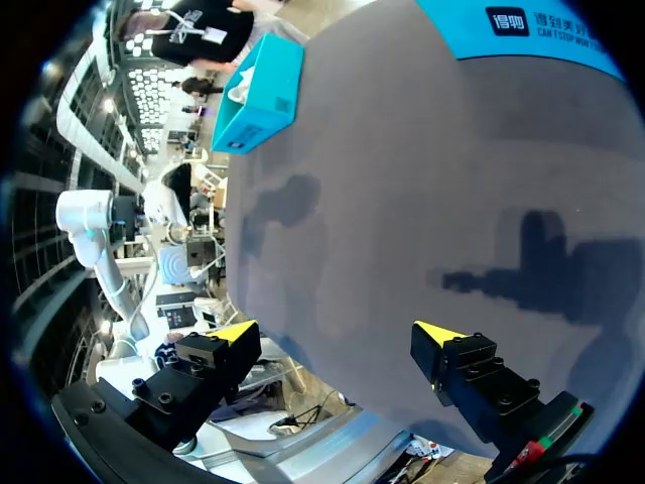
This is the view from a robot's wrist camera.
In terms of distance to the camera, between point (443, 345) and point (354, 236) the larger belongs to point (354, 236).
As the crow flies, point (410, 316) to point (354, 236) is 15.8 cm.
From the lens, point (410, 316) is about 28.6 cm away.
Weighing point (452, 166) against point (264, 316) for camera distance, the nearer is point (452, 166).
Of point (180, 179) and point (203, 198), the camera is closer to point (180, 179).
